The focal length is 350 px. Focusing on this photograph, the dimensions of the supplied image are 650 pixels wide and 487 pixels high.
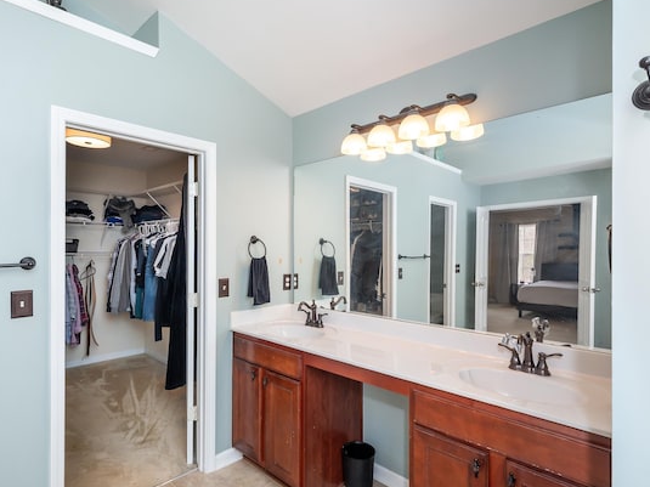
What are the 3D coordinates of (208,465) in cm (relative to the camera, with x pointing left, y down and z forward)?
(74, 141, 220)

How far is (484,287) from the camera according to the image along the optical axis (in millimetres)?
1932

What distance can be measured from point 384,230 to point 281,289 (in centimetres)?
88

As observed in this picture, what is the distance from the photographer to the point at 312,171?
2.63m

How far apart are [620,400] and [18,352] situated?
7.17 feet

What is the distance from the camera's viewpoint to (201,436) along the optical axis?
7.24 feet

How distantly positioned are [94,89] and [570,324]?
2545 mm

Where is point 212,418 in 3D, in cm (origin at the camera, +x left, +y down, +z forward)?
(73, 112, 222)

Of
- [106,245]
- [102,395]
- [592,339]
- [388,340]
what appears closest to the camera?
[592,339]

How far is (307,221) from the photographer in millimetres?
2687

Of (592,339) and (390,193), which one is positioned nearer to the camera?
(592,339)

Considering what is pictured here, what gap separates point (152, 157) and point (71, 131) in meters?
1.44

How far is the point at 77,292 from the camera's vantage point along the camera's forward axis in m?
3.41

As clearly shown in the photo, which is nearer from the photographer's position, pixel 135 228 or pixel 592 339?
pixel 592 339

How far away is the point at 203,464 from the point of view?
2.20 m

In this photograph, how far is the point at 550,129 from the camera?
5.56 ft

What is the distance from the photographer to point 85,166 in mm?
3909

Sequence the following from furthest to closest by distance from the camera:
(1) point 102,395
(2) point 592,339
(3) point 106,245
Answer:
1. (3) point 106,245
2. (1) point 102,395
3. (2) point 592,339

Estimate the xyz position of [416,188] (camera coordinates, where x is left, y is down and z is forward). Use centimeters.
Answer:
(-56, -34, 223)

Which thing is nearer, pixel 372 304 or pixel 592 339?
pixel 592 339

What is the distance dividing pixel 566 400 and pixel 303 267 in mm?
1734

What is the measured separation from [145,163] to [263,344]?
120 inches

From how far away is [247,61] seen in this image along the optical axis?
87.6 inches
